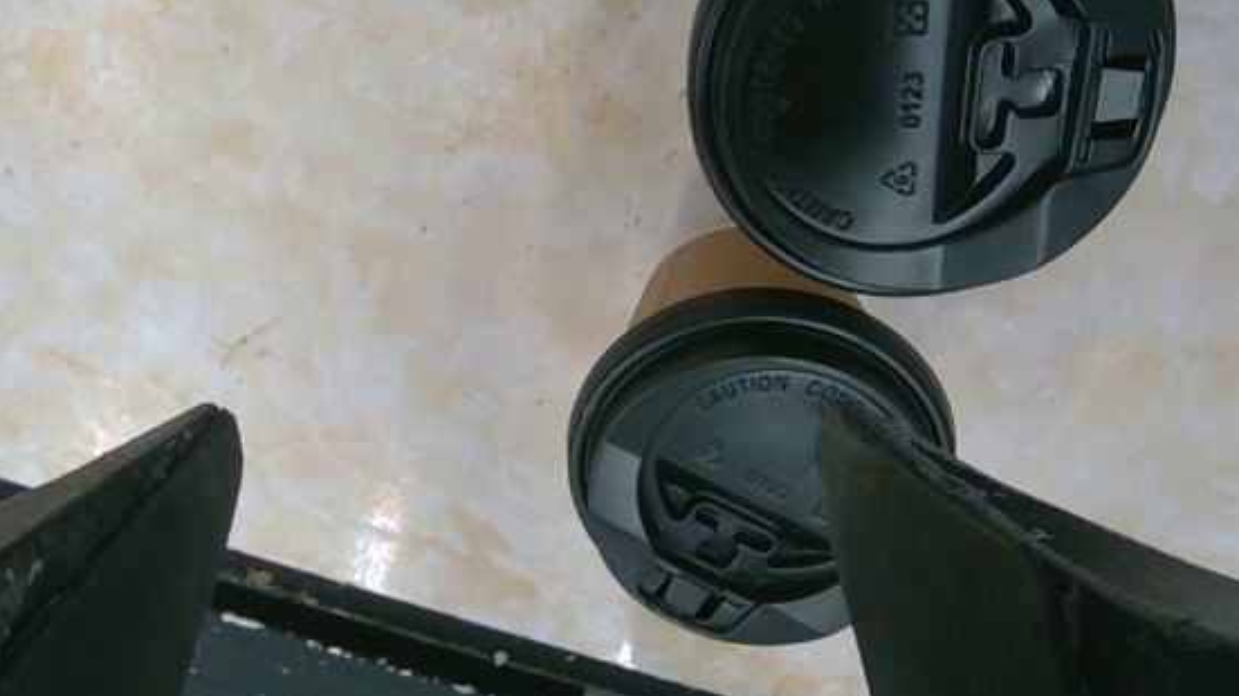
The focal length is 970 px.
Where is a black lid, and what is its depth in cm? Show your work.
Location: (932, 34)
Edge pixels: (692, 61), (1170, 61)
Size in pixels = 1170 - 692 = 478 px
Actual size ≈ 8.4 cm
Depth = focal length × actual size / size in pixels = 970 × 8.4 / 478 = 17.0 cm
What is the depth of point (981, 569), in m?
0.095
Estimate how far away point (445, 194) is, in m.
0.308
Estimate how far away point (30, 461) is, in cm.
37.7
